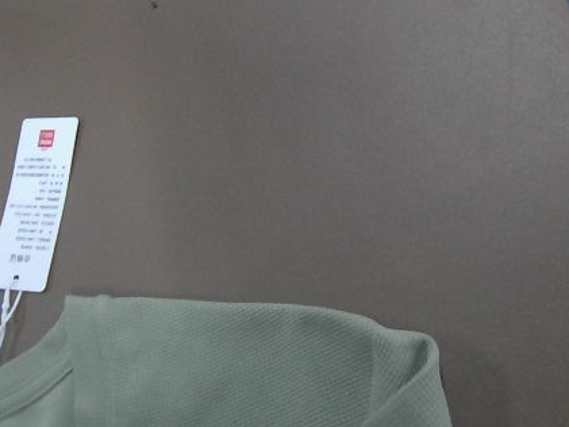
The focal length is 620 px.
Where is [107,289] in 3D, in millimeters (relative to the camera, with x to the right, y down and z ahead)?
(-92, 40, 340)

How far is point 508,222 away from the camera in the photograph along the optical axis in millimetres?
272

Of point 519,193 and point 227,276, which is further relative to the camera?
point 227,276

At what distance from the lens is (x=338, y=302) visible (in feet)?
0.962

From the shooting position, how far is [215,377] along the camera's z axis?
0.303 meters

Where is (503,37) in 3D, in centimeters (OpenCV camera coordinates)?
(10.6, -8.6, 29.3)

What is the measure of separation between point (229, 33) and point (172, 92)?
4.6 cm

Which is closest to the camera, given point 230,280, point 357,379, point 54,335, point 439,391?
point 439,391

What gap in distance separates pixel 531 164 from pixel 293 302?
0.420 feet

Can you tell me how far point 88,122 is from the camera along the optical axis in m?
0.372

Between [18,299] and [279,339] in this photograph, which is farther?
[18,299]

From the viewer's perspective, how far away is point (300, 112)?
0.324 m

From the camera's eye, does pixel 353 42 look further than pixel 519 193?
Yes

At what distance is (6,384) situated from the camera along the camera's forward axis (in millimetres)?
346

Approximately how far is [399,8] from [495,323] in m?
0.165

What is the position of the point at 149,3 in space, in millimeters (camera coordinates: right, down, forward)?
(-80, -125, 377)

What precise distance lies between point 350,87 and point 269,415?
0.539 ft

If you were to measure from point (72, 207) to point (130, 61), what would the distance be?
9.0 centimetres

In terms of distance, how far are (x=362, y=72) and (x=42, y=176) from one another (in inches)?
7.65

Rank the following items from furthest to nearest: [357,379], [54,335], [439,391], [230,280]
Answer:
[54,335] > [230,280] > [357,379] > [439,391]

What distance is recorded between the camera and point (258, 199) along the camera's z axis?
1.052 feet

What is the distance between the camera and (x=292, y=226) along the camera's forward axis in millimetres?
311

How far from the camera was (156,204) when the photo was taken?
1.122 ft
